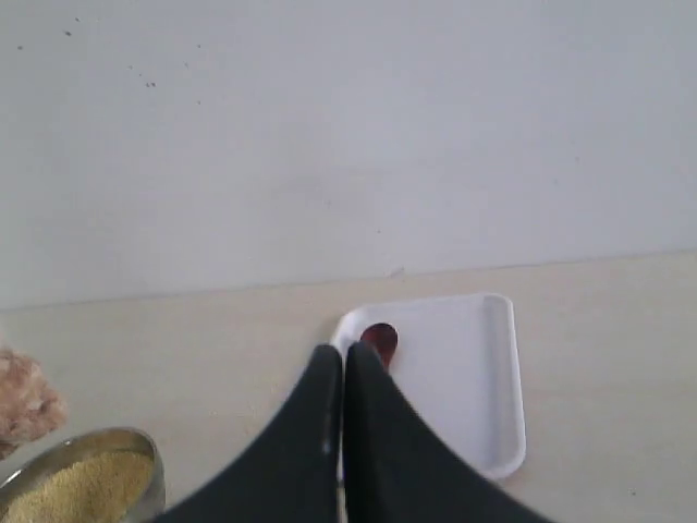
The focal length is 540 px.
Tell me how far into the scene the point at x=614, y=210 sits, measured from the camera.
60.9 centimetres
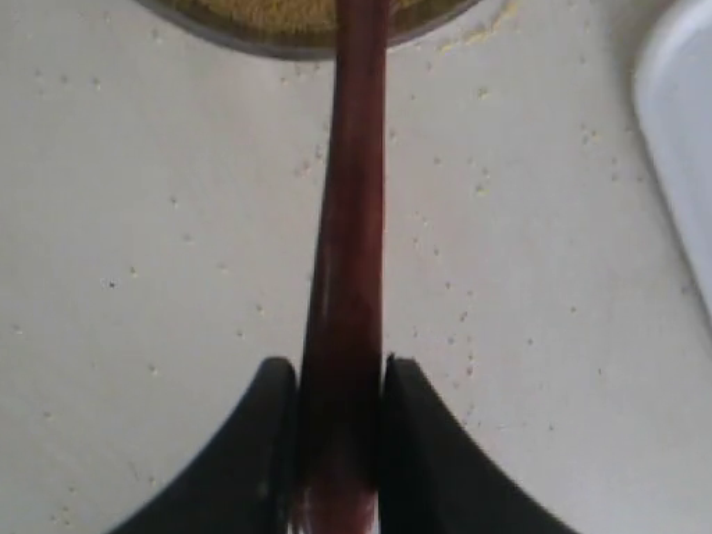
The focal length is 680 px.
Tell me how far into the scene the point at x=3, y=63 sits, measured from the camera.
20.9 centimetres
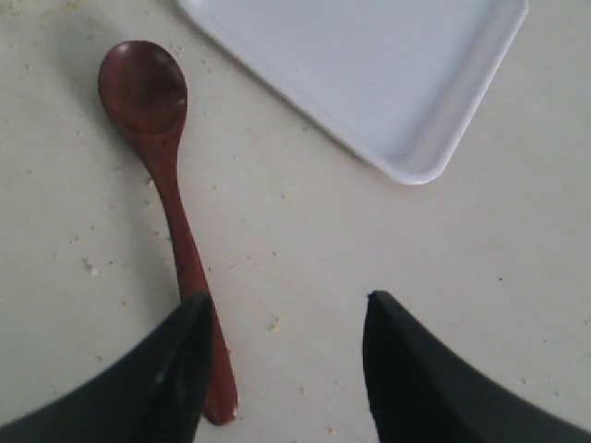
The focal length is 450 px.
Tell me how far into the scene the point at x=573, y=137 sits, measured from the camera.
35.3 centimetres
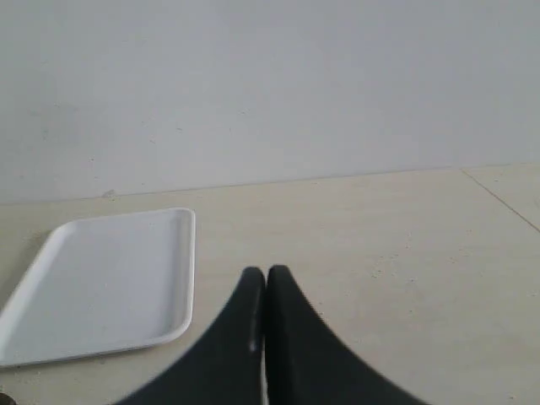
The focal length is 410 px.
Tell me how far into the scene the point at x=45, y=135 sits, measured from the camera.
63.6 centimetres
